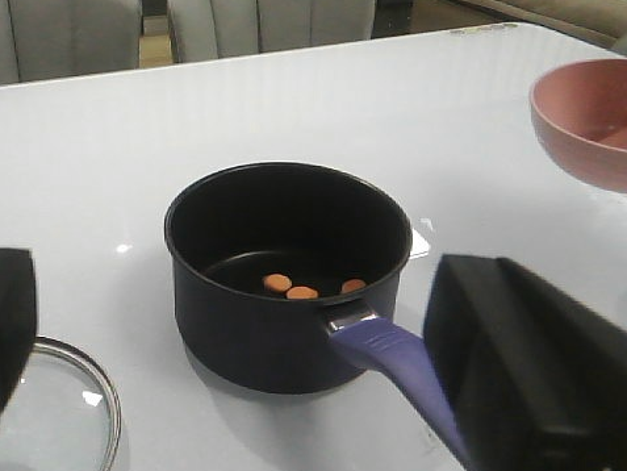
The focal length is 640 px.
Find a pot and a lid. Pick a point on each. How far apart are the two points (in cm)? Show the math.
Pot: pixel (312, 224), depth ≈ 52.5 cm
Lid: pixel (54, 444), depth ≈ 39.3 cm
Offset across the image ≈ 20.9 cm
Depth offset = 52.5 − 39.3 = 13.2 cm
Distance = √(offset across the image² + depth offset²) = √(20.9² + 13.2²) = 24.7 cm
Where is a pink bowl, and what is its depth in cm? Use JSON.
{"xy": [575, 119], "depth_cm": 51.0}
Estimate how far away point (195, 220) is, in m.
0.500
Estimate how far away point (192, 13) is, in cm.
134.0
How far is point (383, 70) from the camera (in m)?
0.959
